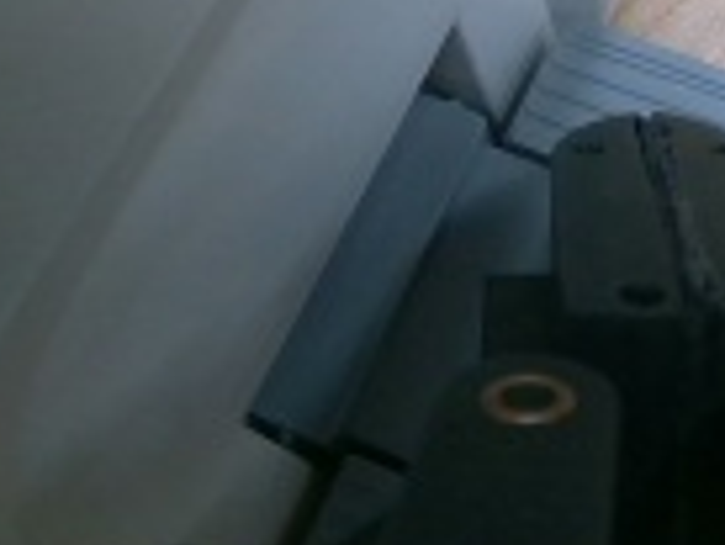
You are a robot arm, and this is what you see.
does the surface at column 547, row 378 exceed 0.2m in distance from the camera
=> No.
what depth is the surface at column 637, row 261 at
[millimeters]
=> 80mm.
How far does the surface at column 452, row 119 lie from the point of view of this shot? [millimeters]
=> 96mm.
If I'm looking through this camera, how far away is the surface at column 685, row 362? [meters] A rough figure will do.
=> 0.08m.
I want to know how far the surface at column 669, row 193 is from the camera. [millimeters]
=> 88mm.
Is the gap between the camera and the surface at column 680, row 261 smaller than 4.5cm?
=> No.
